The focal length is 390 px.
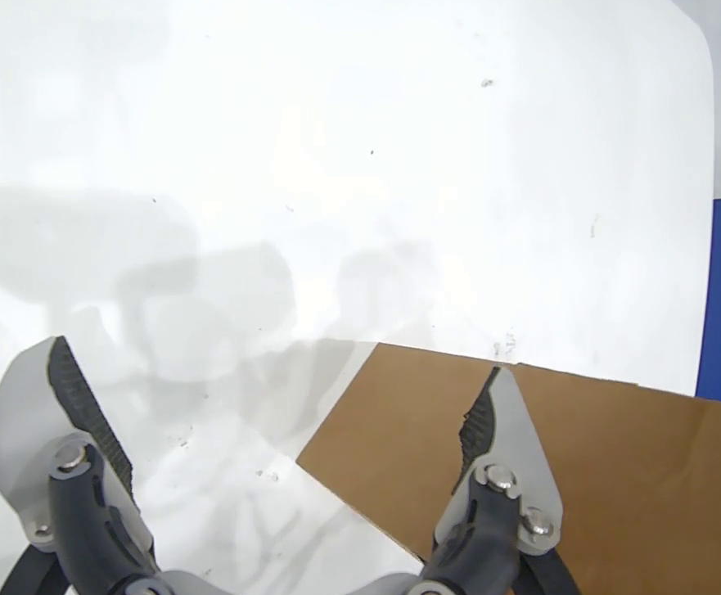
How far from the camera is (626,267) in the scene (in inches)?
15.55

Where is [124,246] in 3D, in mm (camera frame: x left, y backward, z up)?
(87, -137, 20)

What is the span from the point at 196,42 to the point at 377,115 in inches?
3.66

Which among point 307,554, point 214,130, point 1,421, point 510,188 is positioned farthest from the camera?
point 510,188

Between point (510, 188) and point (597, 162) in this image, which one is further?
point (597, 162)

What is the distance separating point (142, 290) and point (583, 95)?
35.0 cm

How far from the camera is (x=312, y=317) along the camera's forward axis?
0.190m

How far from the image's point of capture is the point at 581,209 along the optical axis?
13.46 inches

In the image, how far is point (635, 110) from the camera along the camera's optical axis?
0.393 m

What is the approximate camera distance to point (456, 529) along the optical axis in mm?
77

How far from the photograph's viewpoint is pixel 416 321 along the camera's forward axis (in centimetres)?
23.4

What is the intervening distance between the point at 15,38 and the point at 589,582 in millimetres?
237

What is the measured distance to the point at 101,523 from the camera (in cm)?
5.5

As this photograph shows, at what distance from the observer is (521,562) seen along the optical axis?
0.079 metres

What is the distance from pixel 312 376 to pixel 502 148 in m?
0.194

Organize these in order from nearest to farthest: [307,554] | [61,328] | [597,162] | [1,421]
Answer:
[1,421] < [61,328] < [307,554] < [597,162]

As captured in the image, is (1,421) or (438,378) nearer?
(1,421)

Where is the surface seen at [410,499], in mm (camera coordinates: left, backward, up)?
(-18, -136, -71)

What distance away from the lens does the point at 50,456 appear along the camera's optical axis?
0.206ft

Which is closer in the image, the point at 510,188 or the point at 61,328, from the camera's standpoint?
the point at 61,328

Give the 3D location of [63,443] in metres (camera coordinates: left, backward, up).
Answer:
(0.058, -0.065, -0.028)

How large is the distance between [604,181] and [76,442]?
16.01 inches

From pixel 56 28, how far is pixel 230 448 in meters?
0.173
